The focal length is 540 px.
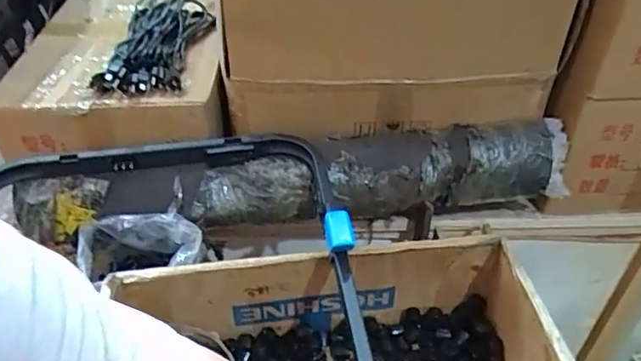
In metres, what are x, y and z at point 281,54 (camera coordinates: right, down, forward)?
(-0.062, -0.200, 0.867)

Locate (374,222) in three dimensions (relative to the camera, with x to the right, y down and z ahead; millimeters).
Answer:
(101, 78, 1011)

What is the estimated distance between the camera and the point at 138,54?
0.898 m

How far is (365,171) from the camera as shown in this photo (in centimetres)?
81.0

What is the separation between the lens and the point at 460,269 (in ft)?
2.446

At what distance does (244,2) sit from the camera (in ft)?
2.655

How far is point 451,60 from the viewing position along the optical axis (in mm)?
837

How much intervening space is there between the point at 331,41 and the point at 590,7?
36.9 centimetres

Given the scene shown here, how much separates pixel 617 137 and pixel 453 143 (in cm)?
26.6

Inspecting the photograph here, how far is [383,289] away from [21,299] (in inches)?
23.24

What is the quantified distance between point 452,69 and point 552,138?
0.200 meters

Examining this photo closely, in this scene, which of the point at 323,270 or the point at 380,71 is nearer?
the point at 323,270

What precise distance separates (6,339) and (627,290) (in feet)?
4.165

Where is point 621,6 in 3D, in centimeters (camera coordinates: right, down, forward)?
(40.4, -23.3, 72.5)

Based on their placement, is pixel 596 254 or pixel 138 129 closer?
pixel 138 129

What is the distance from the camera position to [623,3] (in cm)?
72.4

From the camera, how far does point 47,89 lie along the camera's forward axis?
2.862ft

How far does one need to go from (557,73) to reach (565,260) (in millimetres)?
507

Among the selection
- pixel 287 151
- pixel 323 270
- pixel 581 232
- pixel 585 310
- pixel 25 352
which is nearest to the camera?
pixel 25 352

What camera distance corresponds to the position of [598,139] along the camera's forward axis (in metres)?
0.887

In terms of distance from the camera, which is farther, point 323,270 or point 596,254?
point 596,254

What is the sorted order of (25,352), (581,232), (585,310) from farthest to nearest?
(585,310), (581,232), (25,352)

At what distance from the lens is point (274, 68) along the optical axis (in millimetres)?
885
